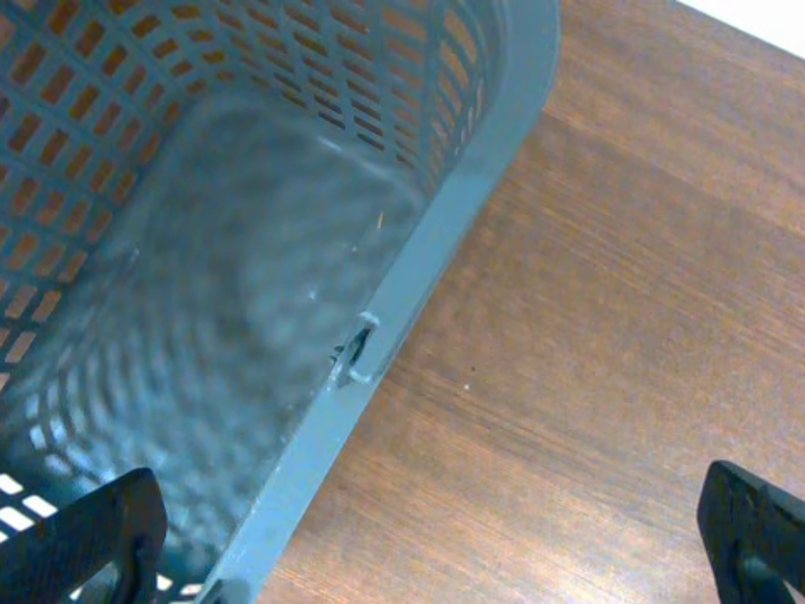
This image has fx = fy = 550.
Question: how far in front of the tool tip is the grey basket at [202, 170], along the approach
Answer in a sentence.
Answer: For the fingertips to be even with the grey basket at [202, 170], the arm must advance 38.4 cm.

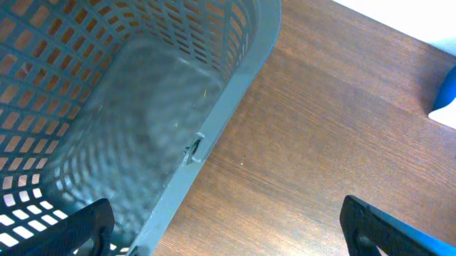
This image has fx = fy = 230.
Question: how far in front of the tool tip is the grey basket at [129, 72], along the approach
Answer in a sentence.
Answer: For the fingertips to be even with the grey basket at [129, 72], the arm must advance 38.3 cm.

